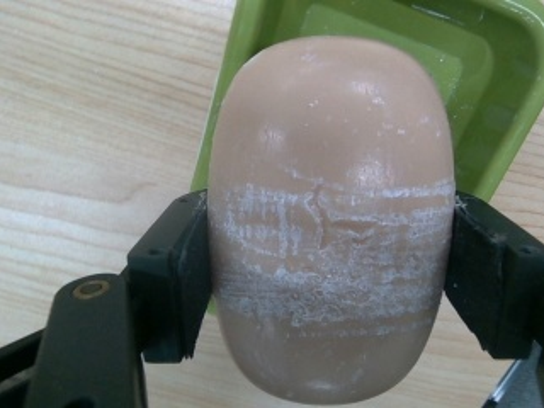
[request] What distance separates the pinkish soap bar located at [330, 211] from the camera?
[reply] The picture puts the pinkish soap bar located at [330, 211] at a depth of 0.065 metres.
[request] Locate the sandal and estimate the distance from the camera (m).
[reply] No sandal in view, so I can't say.
